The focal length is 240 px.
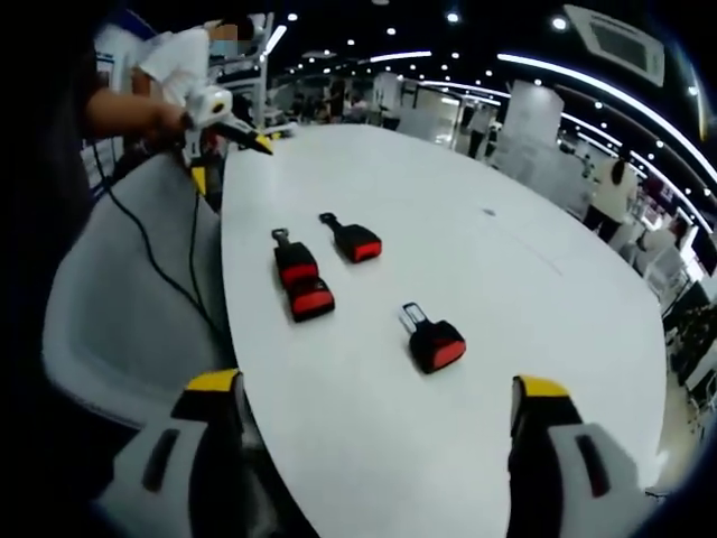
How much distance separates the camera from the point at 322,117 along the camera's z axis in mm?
4146

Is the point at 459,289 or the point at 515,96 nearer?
the point at 459,289

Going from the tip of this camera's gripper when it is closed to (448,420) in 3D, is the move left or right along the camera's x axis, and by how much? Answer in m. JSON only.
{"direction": "right", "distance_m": 0.076}

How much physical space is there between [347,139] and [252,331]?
113.6 cm

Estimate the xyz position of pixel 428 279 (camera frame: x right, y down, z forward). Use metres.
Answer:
(0.090, 0.008, 0.338)

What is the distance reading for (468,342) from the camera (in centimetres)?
26.1

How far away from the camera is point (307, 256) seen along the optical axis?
0.305 meters

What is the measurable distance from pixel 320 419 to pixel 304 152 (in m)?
0.908

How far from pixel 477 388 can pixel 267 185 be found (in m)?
0.625

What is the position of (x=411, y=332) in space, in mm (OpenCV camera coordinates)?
(53, 68, 268)

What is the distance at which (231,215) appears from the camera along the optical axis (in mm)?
435

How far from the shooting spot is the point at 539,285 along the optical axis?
355 millimetres

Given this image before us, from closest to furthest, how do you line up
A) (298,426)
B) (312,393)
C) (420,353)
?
(298,426) → (312,393) → (420,353)

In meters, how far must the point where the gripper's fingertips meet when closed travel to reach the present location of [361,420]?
0.097

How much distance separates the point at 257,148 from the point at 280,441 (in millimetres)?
442

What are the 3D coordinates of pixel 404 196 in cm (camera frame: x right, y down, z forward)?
(9.4, -19.0, 55.6)

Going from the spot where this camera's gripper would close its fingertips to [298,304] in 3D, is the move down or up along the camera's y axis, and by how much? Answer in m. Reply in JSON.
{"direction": "up", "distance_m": 0.029}

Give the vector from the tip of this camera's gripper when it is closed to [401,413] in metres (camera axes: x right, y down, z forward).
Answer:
(0.029, 0.070, 0.071)

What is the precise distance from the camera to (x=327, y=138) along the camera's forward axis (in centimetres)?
108.9

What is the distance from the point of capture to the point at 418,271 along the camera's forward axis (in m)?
0.349

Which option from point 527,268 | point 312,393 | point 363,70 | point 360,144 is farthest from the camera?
point 363,70

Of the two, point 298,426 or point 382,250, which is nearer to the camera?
point 298,426

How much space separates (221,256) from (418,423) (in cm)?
37.7

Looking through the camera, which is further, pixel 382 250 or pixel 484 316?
pixel 382 250

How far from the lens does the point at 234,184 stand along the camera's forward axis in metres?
0.570

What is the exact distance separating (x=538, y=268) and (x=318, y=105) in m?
5.435

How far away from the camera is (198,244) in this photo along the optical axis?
311mm
